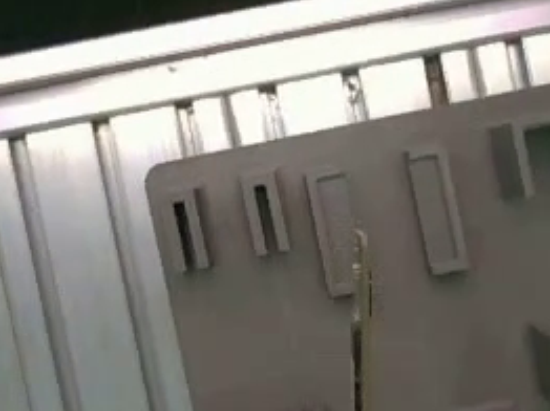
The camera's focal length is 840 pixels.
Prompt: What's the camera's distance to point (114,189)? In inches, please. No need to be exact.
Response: 16 in

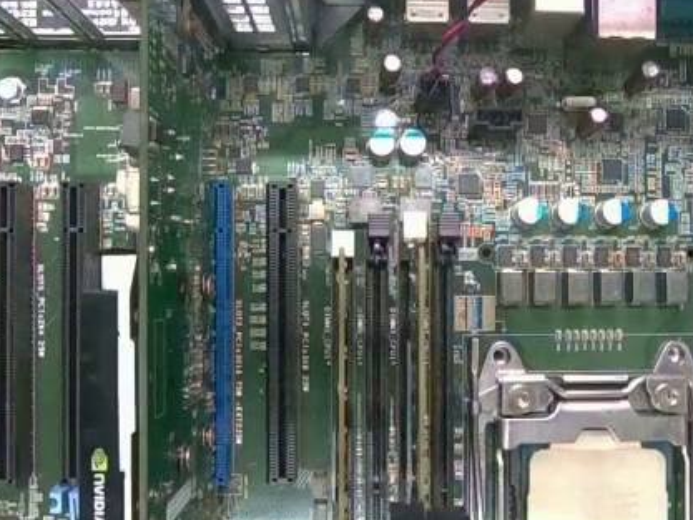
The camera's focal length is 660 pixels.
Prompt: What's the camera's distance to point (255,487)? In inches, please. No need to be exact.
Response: 8 in

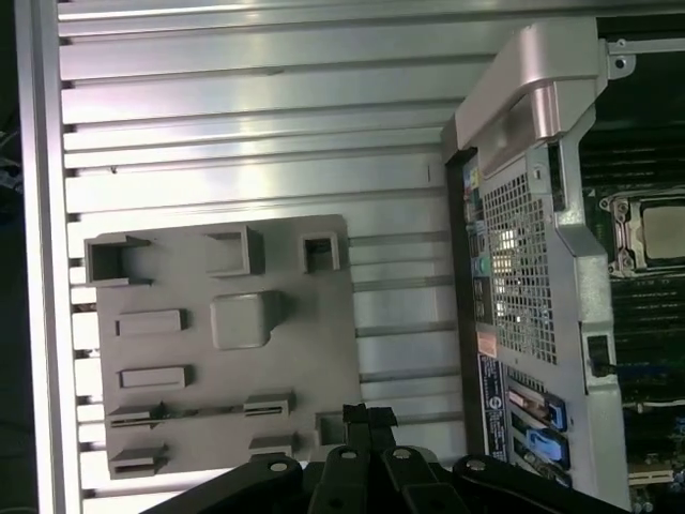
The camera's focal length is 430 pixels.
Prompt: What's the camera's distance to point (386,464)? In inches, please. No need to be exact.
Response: 4 in

